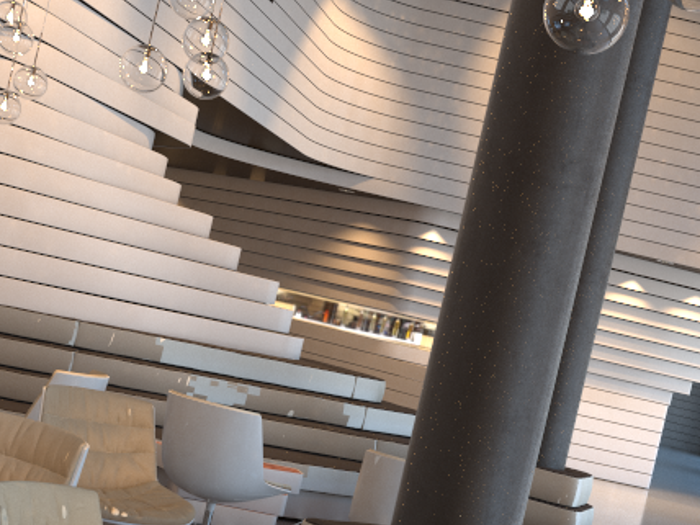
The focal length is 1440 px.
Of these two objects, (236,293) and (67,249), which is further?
(236,293)

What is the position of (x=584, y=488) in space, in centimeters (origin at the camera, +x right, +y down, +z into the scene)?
(135, 130, 833)

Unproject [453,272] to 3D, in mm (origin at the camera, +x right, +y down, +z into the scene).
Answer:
(303, 30, 4239)

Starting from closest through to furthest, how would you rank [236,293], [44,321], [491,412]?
1. [491,412]
2. [44,321]
3. [236,293]

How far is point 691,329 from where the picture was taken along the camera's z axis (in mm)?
17752

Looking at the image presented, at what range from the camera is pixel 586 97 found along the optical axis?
4140 millimetres

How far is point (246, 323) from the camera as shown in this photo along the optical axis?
33.3 feet

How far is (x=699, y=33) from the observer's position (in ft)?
54.4

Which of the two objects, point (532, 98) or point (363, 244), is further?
point (363, 244)

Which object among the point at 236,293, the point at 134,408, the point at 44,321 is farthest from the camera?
the point at 236,293

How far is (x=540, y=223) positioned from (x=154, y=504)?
2552mm

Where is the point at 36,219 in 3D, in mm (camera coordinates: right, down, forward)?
(-1935, -261, 8849)

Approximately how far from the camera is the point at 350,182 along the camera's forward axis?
53.8ft

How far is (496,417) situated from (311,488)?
4890 millimetres

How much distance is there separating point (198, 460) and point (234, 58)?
20.1ft

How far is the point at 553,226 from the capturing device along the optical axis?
4127mm

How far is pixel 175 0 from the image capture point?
5.20 metres

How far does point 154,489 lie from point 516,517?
236cm

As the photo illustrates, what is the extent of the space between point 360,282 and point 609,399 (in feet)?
11.4

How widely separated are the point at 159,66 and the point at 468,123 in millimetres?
11701

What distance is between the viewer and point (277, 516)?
8.07m

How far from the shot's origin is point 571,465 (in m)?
17.9

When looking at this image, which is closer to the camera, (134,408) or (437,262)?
(134,408)
